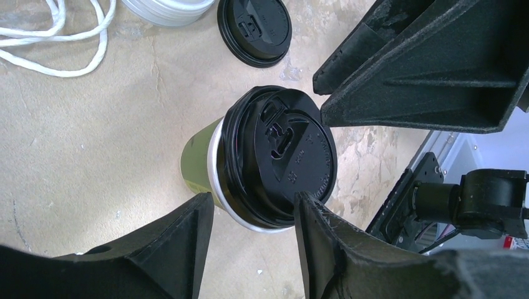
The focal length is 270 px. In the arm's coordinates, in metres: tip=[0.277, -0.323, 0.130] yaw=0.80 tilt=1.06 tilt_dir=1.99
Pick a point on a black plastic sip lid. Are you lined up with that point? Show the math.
Black plastic sip lid: pixel (278, 142)
Going straight down, the gripper lands at: (254, 197)
Offset right in the picture ≈ 0.012 m
Offset up in the picture ≈ 0.030 m
Picture right, in the arm's axes = (cos(yaw), sin(yaw)) = (cos(0.80), sin(0.80)) = (0.697, 0.717)
Picture up, in the arm's axes = (-sin(yaw), cos(yaw)) = (-0.717, 0.697)
Move = offset right × picture right + offset up × picture up = 0.012 × (0.697, 0.717) + 0.030 × (-0.717, 0.697) = (-0.013, 0.030) m
New position = tip + move = (0.277, -0.323) + (-0.013, 0.030) = (0.264, -0.293) m
Length of the move = √((-0.013)² + 0.030²) = 0.033 m
Lined up (within 0.02 m)? 0.033 ≥ 0.02, so no
